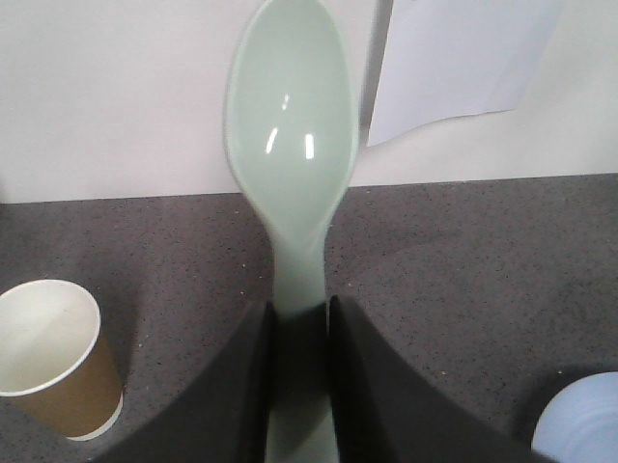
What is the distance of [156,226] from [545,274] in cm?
44.9

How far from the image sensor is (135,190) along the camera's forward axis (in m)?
0.60

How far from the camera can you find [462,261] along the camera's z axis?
545 millimetres

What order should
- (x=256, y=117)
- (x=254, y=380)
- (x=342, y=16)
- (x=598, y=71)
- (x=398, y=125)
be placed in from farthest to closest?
1. (x=598, y=71)
2. (x=398, y=125)
3. (x=342, y=16)
4. (x=256, y=117)
5. (x=254, y=380)

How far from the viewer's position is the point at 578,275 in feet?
1.75

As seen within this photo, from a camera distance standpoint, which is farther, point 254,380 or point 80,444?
point 80,444

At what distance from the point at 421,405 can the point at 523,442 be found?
0.41m

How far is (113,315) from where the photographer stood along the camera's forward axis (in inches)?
19.19

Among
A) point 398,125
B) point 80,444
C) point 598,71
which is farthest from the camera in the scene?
point 598,71

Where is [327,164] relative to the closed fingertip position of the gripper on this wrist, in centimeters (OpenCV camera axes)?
(0.8, -4.4, 1.9)

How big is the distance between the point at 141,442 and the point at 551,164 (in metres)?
0.68

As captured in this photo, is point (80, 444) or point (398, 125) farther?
point (398, 125)

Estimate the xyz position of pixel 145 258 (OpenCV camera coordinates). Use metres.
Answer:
(-0.173, 0.051, 0.539)

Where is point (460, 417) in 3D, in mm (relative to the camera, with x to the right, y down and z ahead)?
(24, 30, 71)

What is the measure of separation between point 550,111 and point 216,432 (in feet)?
2.01

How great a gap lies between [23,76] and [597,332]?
2.068 ft

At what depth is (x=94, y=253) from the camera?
54.3 cm

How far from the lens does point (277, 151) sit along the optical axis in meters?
0.14

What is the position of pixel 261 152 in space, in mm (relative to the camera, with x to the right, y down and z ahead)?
(-11, -17, 137)

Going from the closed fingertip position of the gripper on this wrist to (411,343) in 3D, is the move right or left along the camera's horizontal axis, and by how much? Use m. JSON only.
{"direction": "right", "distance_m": 0.111}

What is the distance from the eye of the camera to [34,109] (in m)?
0.51

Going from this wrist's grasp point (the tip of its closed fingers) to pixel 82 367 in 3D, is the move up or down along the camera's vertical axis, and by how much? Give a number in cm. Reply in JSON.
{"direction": "down", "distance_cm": 7.3}

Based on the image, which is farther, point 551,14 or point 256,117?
point 551,14

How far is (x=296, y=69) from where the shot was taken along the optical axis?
141mm

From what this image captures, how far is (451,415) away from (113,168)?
0.56 metres

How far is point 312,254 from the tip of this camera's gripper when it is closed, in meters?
0.02

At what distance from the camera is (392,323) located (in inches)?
19.19
